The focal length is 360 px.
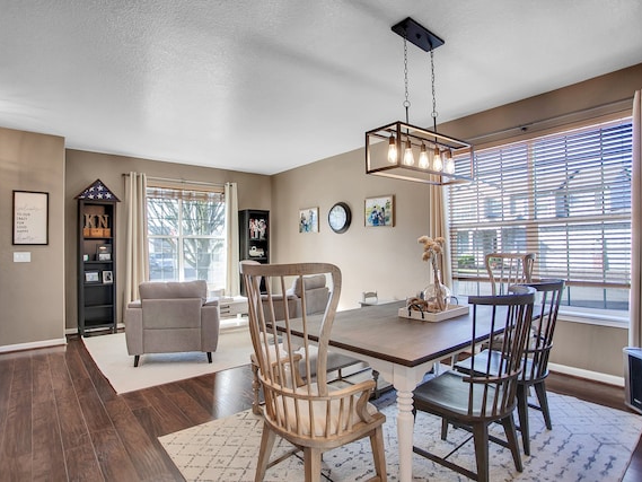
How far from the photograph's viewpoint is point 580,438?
2352 millimetres

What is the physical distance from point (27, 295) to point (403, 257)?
4.81 m

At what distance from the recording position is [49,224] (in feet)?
14.8

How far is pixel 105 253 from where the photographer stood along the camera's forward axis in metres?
5.26

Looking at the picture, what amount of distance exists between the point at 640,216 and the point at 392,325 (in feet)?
7.87

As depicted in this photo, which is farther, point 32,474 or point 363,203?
point 363,203

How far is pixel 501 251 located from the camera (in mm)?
3971

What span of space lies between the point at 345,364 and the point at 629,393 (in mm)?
2102

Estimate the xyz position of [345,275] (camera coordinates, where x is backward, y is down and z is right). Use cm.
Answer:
(-574, 56, 39)

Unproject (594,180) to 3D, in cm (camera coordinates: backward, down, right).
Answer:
(-338, -55, 246)

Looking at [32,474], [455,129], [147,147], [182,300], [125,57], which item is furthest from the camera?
[147,147]

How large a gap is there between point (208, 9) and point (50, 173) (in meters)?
3.67

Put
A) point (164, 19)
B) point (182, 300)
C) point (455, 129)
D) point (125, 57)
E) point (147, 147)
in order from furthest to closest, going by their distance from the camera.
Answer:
point (147, 147) > point (455, 129) > point (182, 300) > point (125, 57) > point (164, 19)

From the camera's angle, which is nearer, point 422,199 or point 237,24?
point 237,24

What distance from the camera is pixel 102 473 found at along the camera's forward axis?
77.0 inches

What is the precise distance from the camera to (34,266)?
441cm

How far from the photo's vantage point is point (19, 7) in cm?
211

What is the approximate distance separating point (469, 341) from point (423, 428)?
3.25 ft

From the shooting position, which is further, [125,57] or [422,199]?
[422,199]

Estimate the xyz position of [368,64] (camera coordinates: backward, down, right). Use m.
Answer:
(-2.95, -1.43, 0.38)

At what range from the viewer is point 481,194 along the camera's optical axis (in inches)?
163

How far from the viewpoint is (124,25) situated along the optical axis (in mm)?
2325

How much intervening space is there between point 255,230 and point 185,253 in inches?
52.0
